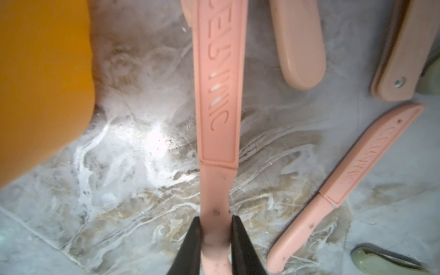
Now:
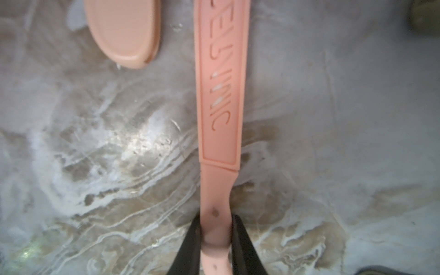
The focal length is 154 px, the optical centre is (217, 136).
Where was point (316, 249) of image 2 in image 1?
[330, 227]
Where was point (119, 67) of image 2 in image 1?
hidden
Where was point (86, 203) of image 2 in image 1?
[175, 178]
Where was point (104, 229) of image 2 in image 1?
[180, 200]
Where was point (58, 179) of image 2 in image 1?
[160, 157]
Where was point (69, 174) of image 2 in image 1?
[170, 154]
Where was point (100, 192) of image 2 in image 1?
[188, 170]
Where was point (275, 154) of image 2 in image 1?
[317, 153]
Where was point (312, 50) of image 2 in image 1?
[352, 91]
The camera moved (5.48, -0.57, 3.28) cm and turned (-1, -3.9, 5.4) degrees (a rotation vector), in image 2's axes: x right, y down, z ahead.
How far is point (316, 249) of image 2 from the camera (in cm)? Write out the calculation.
Same point in image 1: (330, 227)
Lens distortion: small, but non-square pixels can throw off triangulation
Depth ≈ 10.5 cm
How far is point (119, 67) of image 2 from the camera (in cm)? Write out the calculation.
Same point in image 1: hidden, so can't triangulate
Depth ≈ 6.4 cm
